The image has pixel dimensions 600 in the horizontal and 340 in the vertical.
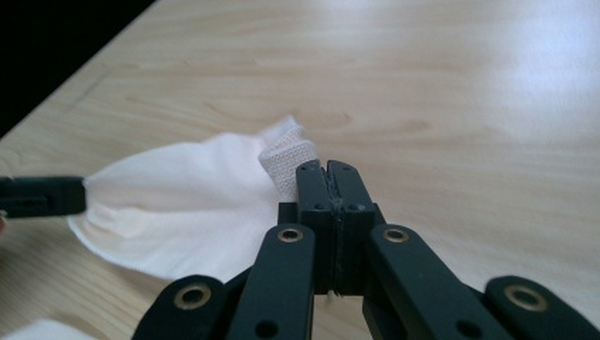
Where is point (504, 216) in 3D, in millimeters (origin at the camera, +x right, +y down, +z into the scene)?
(96, 22, 143)

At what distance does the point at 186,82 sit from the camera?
31.4 centimetres

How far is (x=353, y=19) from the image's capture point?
288mm

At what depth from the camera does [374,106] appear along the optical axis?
21.1 centimetres

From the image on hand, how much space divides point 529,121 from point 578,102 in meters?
0.026

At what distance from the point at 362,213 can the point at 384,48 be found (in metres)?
0.208

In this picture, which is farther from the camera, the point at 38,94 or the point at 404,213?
the point at 38,94

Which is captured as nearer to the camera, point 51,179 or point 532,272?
point 532,272

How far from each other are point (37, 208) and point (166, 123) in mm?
119

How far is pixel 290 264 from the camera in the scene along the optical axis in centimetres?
6.2

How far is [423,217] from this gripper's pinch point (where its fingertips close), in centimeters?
7.0

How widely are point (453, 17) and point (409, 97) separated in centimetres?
9.4

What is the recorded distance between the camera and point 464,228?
0.145 metres

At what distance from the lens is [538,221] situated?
0.137m

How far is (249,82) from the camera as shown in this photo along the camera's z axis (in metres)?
0.277

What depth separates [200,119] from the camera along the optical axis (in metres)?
0.267

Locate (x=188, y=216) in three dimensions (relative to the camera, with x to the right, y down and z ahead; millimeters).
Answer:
(-66, 28, 183)

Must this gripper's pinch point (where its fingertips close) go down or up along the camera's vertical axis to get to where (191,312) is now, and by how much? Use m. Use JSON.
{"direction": "down", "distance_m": 0.018}

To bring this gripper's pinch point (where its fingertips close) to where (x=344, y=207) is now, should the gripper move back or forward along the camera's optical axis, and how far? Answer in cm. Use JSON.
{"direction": "back", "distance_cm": 3.4}

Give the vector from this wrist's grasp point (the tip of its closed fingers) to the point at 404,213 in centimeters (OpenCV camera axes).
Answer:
(4.5, 1.6, 4.6)

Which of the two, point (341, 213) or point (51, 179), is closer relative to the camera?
point (341, 213)

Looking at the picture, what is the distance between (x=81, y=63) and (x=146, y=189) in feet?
1.467

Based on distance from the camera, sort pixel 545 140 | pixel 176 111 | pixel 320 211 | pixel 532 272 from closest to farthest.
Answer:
pixel 320 211
pixel 532 272
pixel 545 140
pixel 176 111

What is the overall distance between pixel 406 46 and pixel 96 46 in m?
0.518

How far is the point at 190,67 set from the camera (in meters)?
0.332

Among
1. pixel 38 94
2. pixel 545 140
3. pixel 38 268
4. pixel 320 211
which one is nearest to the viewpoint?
pixel 320 211

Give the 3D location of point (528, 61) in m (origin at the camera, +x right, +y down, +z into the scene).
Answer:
(0.145, -0.068, 0.193)
